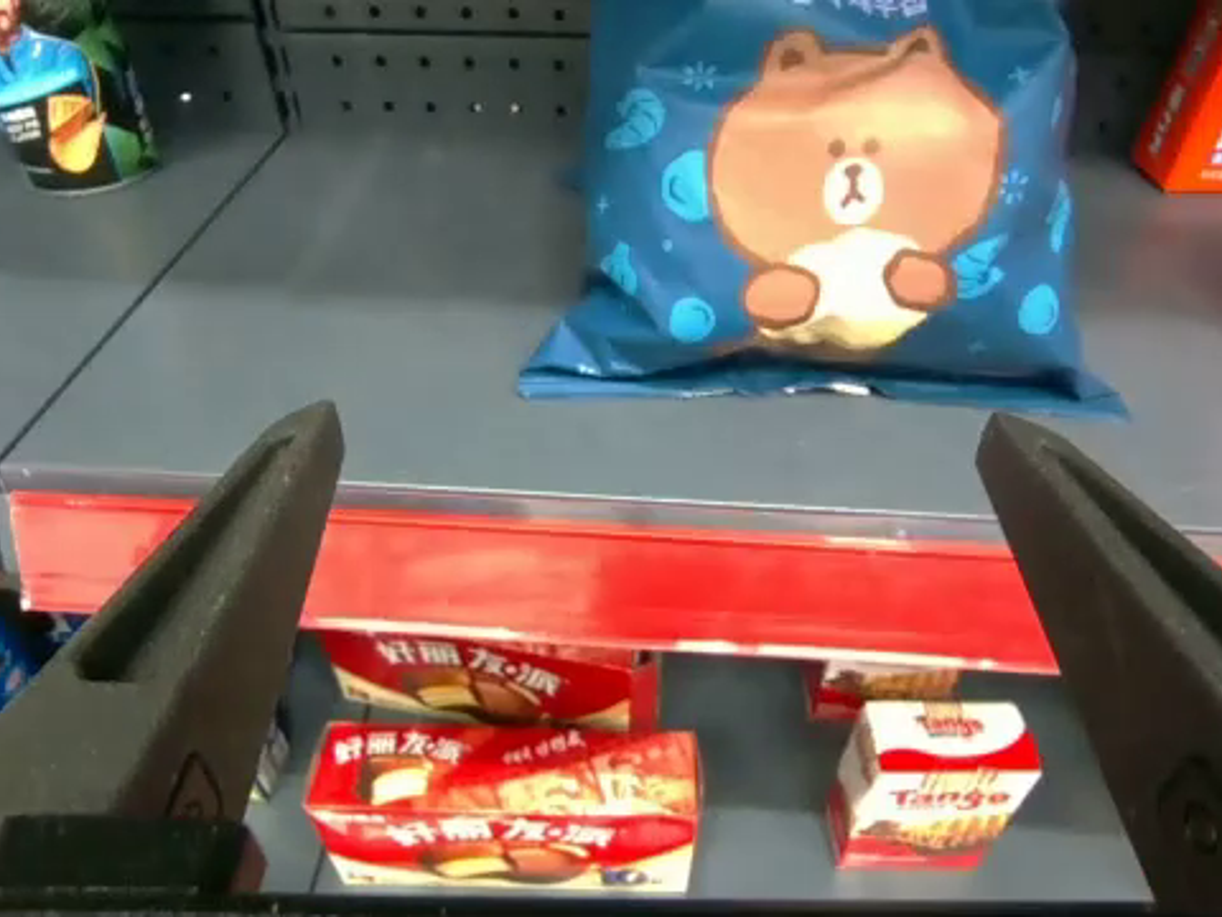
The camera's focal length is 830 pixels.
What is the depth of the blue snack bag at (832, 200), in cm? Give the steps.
Real size ≈ 16.0 cm
Edges: (584, 193), (1070, 208)
Size in pixels = √((1070 - 584)² + (208 - 193)²) = 486 px
Depth = focal length · real size / size in pixels = 830 · 16.0 / 486 = 27.3 cm
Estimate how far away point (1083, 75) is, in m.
0.44
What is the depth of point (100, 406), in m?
0.30
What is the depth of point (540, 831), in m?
0.50
